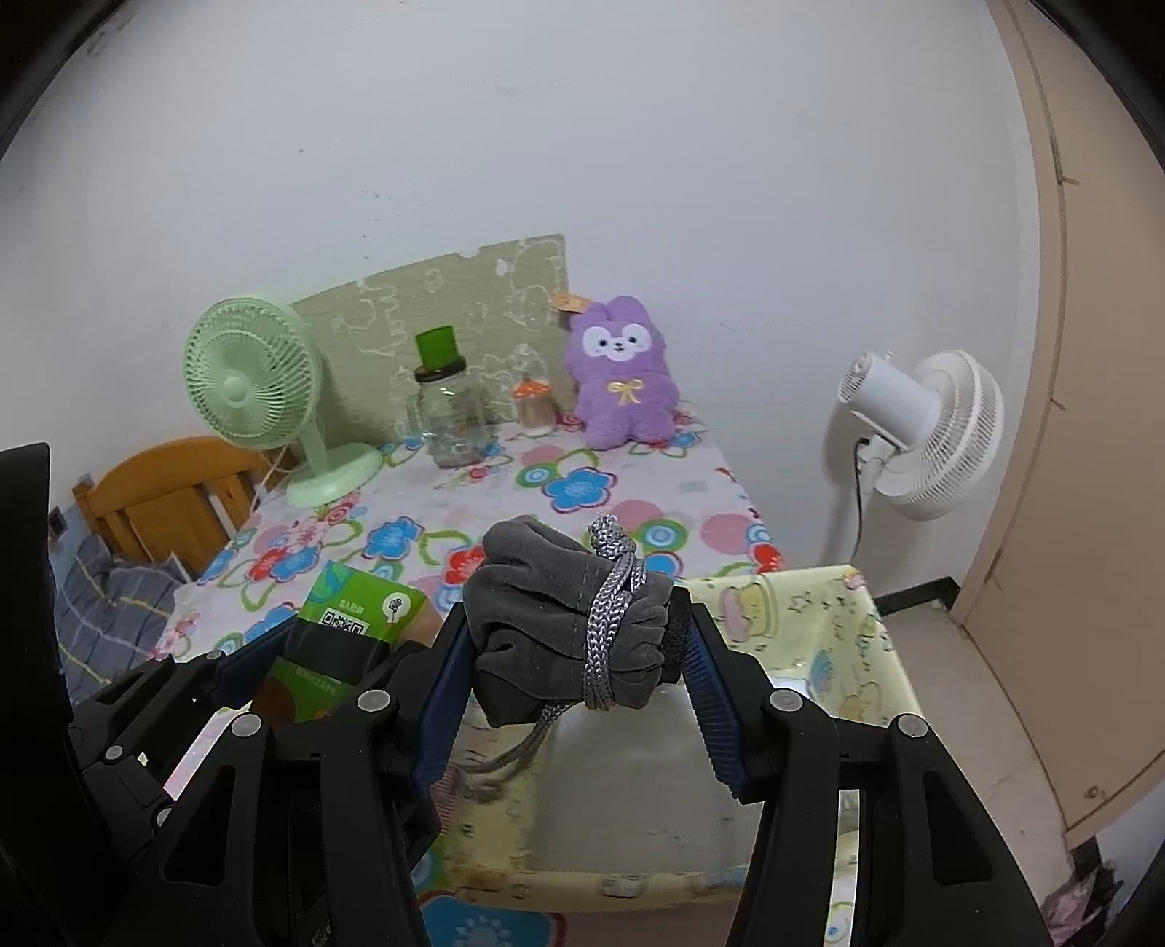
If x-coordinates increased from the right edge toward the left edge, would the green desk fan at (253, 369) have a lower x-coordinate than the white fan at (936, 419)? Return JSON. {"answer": "no"}
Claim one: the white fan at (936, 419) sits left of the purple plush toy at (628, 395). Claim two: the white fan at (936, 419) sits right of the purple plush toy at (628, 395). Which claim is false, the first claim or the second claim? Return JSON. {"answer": "the first claim"}
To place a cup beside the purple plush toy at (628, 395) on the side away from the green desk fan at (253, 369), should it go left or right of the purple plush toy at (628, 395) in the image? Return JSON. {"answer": "right"}
